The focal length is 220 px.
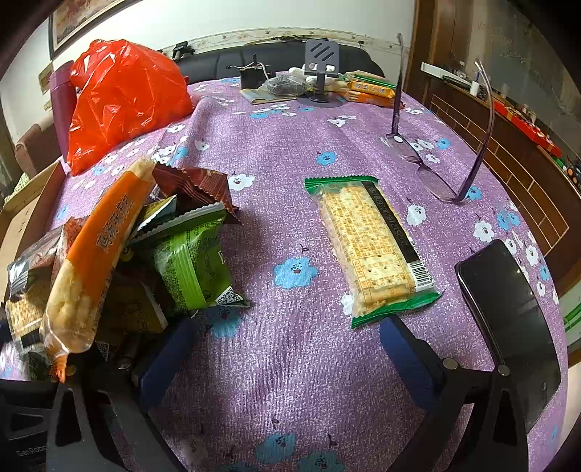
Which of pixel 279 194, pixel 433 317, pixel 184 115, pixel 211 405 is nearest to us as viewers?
pixel 211 405

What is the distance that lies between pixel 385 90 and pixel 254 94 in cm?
24.1

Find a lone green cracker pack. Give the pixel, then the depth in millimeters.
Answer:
(370, 243), 121 millimeters

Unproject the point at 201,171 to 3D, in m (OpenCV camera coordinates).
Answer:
(-0.046, -0.043, 0.109)

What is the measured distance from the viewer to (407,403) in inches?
3.18

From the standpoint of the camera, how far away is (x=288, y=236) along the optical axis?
0.486 feet

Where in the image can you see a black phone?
[515,320]

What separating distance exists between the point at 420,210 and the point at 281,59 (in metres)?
1.45

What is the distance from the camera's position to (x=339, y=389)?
0.09 metres

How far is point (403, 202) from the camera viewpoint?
0.517ft

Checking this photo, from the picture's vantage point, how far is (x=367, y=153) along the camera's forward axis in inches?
8.31

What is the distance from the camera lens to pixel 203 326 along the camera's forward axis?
0.11 meters

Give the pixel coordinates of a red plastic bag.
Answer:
(119, 98)

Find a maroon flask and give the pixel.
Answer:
(62, 104)

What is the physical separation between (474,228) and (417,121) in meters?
0.24

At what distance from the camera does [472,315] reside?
4.18 inches

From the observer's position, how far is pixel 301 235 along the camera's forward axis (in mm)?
149

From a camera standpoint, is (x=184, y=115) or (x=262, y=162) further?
(x=184, y=115)

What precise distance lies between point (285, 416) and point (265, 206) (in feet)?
0.46

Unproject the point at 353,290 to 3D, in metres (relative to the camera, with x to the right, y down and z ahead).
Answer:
(0.036, 0.022, 0.116)

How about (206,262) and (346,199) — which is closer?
(206,262)

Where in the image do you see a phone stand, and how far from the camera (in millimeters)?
[321,69], 284 millimeters
